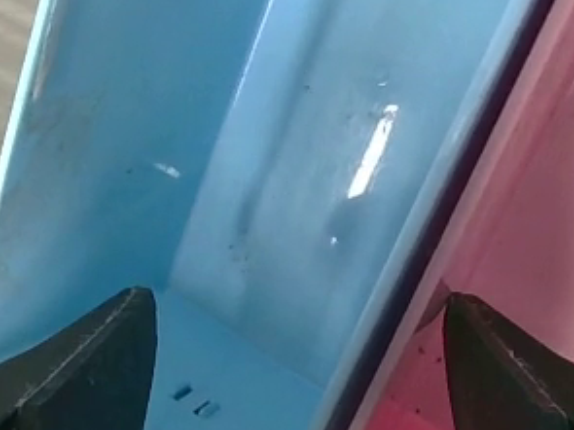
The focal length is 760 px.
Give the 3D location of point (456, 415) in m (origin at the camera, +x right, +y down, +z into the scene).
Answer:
(0.031, 0.036, 0.138)

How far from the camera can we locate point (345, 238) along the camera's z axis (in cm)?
18.6

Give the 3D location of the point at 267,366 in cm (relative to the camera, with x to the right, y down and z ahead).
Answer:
(-0.5, 3.9, 19.5)

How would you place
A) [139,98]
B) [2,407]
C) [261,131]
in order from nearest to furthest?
1. [2,407]
2. [139,98]
3. [261,131]

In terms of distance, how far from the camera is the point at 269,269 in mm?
196

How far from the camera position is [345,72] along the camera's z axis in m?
0.179

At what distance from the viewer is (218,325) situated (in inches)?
7.99

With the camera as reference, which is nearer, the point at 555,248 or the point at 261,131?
the point at 555,248

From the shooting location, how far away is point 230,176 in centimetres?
19.6

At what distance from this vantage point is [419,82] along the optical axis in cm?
17.2

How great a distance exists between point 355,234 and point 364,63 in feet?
0.134

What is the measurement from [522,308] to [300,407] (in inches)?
2.27

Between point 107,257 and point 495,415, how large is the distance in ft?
0.341

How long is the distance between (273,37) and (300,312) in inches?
2.69

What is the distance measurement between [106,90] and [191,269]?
0.064 metres

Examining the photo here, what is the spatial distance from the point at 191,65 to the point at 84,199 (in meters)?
0.038

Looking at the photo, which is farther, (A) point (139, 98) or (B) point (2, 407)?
(A) point (139, 98)

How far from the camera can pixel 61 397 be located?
95mm

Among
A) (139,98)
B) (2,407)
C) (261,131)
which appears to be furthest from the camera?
(261,131)

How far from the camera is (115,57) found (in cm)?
15.3

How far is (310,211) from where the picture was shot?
0.620ft

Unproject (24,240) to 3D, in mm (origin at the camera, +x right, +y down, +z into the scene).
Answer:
(-53, 5, 154)

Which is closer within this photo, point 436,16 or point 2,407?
point 2,407
